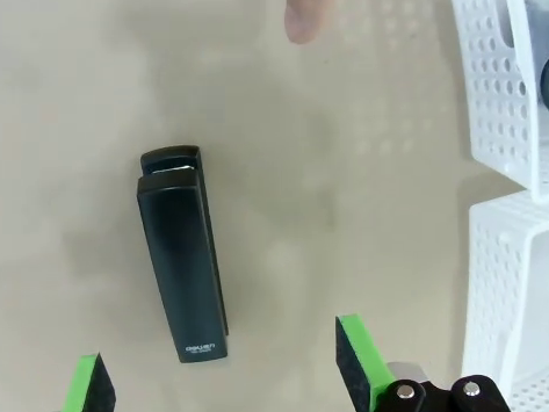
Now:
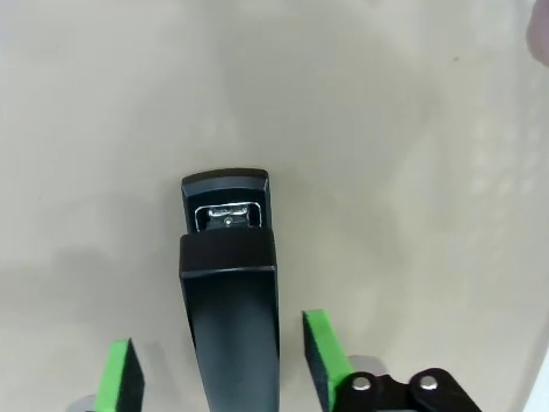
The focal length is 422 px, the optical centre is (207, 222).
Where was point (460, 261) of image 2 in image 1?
[358, 209]
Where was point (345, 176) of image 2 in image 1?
[254, 148]
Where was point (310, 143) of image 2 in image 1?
[226, 126]
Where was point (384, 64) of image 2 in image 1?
[273, 68]
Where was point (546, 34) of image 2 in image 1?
[402, 30]
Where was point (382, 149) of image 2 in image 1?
[278, 126]
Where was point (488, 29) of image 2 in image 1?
[350, 34]
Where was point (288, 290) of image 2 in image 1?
[224, 238]
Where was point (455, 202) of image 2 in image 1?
[343, 162]
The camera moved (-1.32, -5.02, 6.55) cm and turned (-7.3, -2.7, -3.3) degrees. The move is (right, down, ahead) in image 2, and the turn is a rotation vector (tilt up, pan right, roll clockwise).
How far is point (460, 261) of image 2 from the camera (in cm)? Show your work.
In image 1: (358, 209)
Lens distortion: too large to triangulate
Depth by eye ≈ 16.9 cm
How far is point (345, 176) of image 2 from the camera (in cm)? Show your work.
In image 1: (254, 148)
Lens distortion: small
With the camera's turn undone = (254, 148) rotated by (7.3, 2.7, 3.3) degrees = (282, 94)
Disparity in y = 94 - 176 = -82 px
Pixels from centre = 94 - 222 = -128 px
Depth = (focal length * move down - pixels from centre * move ahead) / disparity = (422 * (-5.02) - (-128) * 6.55) / (-82) = (-2118.44 - (-838.4)) / (-82) = -1280.04 / (-82) = 15.6 cm
